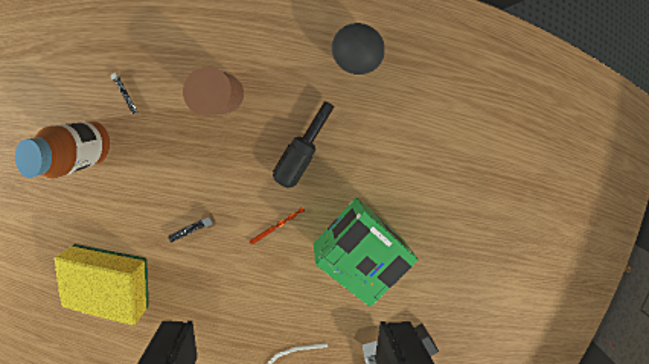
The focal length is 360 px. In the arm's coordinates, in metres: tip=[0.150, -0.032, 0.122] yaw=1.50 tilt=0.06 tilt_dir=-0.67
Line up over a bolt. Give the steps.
Bolt: pixel (203, 223)
Going straight down, the gripper lands at: (294, 195)
Offset right in the picture ≈ -0.082 m
Offset up in the picture ≈ -0.023 m
Picture right, in the arm's axes = (cos(yaw), sin(yaw)) = (cos(1.50), sin(1.50)) = (0.071, 0.997)
Picture up, in the arm's axes = (-sin(yaw), cos(yaw)) = (-0.997, 0.071)
Move = offset right × picture right + offset up × picture up = -0.082 × (0.071, 0.997) + (-0.023) × (-0.997, 0.071) = (0.017, -0.083) m
Target = tip + move = (0.150, -0.032) + (0.017, -0.083) = (0.167, -0.115) m
Length of the move = √(0.017² + (-0.083)²) = 0.085 m
Lined up before the move (within 0.02 m)? 0.085 ≥ 0.02, so no
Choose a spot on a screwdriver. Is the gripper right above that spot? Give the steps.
Screwdriver: pixel (301, 151)
Going straight down, the gripper lands at: (294, 195)
Offset right in the picture ≈ 0.005 m
Offset up in the picture ≈ 0.042 m
Picture right, in the arm's axes = (cos(yaw), sin(yaw)) = (cos(1.50), sin(1.50)) = (0.071, 0.997)
Picture up, in the arm's axes = (-sin(yaw), cos(yaw)) = (-0.997, 0.071)
Move = offset right × picture right + offset up × picture up = 0.005 × (0.071, 0.997) + 0.042 × (-0.997, 0.071) = (-0.042, 0.008) m
Target = tip + move = (0.150, -0.032) + (-0.042, 0.008) = (0.108, -0.024) m
Length of the move = √((-0.042)² + 0.008²) = 0.043 m
Lined up (within 0.02 m)? 0.043 ≥ 0.02, so no
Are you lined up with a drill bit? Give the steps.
Drill bit: pixel (276, 226)
Going straight down, the gripper lands at: (294, 195)
Offset right in the picture ≈ -0.016 m
Offset up in the picture ≈ -0.028 m
Picture right, in the arm's axes = (cos(yaw), sin(yaw)) = (cos(1.50), sin(1.50)) = (0.071, 0.997)
Picture up, in the arm's axes = (-sin(yaw), cos(yaw)) = (-0.997, 0.071)
Move = offset right × picture right + offset up × picture up = -0.016 × (0.071, 0.997) + (-0.028) × (-0.997, 0.071) = (0.027, -0.018) m
Target = tip + move = (0.150, -0.032) + (0.027, -0.018) = (0.177, -0.050) m
Length of the move = √(0.027² + (-0.018)²) = 0.032 m
Lined up (within 0.02 m)? 0.032 ≥ 0.02, so no
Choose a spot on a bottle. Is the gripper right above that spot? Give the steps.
Bottle: pixel (63, 149)
Going straight down, the gripper lands at: (294, 195)
Offset right in the picture ≈ -0.179 m
Offset up in the picture ≈ 0.055 m
Picture right, in the arm's axes = (cos(yaw), sin(yaw)) = (cos(1.50), sin(1.50)) = (0.071, 0.997)
Picture up, in the arm's axes = (-sin(yaw), cos(yaw)) = (-0.997, 0.071)
Move = offset right × picture right + offset up × picture up = -0.179 × (0.071, 0.997) + 0.055 × (-0.997, 0.071) = (-0.068, -0.175) m
Target = tip + move = (0.150, -0.032) + (-0.068, -0.175) = (0.082, -0.207) m
Length of the move = √((-0.068)² + (-0.175)²) = 0.188 m
Lined up (within 0.02 m)? 0.188 ≥ 0.02, so no
